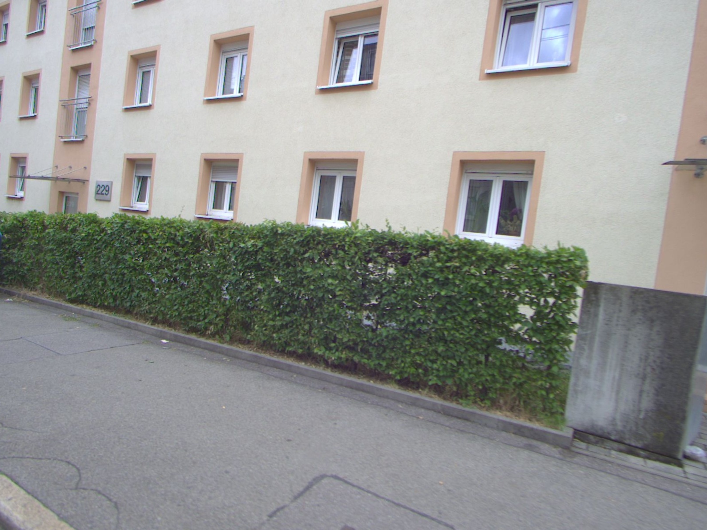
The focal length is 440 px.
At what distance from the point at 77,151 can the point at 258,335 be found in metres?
10.7

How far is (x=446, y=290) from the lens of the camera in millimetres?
4226

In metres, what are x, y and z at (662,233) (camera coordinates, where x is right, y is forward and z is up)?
(3.96, 5.65, 0.38)

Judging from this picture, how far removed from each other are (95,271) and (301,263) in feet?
14.2

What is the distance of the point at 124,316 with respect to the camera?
7122 millimetres

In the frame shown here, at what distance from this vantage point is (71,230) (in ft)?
25.3

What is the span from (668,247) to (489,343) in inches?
130

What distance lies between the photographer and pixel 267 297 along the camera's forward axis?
5.35 metres

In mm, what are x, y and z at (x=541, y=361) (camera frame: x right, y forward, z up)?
(1641, 3812, -817)

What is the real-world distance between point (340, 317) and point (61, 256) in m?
6.14

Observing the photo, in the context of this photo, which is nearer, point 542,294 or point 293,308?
point 542,294

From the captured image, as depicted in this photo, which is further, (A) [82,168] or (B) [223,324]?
(A) [82,168]

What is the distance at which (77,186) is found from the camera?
12.7 meters

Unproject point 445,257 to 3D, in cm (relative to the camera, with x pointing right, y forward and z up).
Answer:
(90, 428, 7)

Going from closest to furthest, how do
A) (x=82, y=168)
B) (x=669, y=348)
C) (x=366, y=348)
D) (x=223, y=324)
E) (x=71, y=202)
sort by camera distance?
(x=669, y=348)
(x=366, y=348)
(x=223, y=324)
(x=82, y=168)
(x=71, y=202)

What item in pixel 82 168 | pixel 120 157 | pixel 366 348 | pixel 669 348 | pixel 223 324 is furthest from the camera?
pixel 82 168

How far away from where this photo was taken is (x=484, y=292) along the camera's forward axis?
4063mm

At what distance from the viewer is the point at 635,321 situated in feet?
11.7

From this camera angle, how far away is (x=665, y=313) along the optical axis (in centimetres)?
345

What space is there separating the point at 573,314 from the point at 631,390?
727 mm

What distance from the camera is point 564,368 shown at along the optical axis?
375 centimetres

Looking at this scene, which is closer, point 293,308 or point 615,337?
point 615,337

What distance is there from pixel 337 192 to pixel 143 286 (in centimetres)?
383
